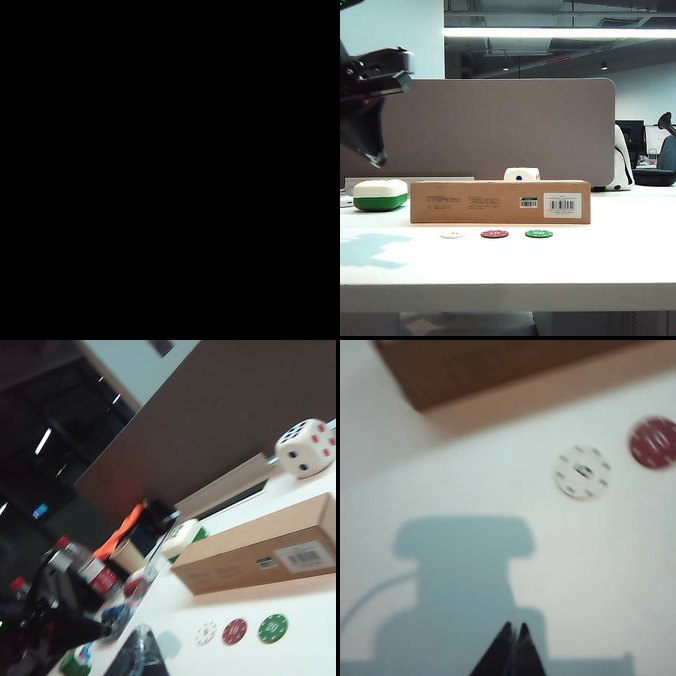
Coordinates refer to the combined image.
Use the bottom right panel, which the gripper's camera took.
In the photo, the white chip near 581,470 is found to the right of the gripper.
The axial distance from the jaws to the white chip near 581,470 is 14 centimeters.
